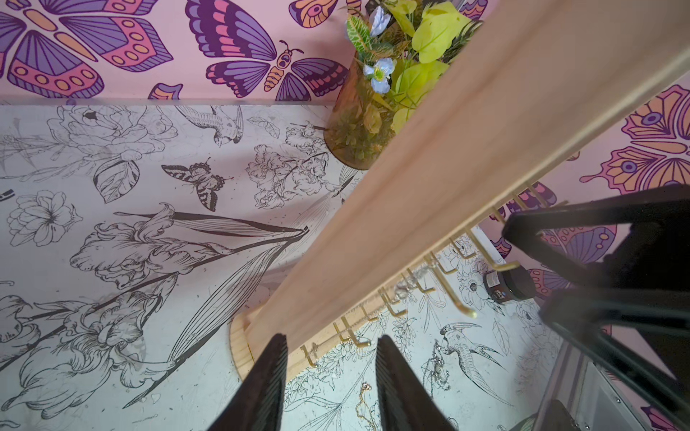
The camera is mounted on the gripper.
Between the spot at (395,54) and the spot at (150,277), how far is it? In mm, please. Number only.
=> 441
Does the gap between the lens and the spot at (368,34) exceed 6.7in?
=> yes
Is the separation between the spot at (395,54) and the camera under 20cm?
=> no
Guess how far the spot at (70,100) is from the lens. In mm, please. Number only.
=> 351
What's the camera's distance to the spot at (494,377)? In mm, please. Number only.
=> 412
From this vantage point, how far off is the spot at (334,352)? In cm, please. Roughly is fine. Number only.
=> 32
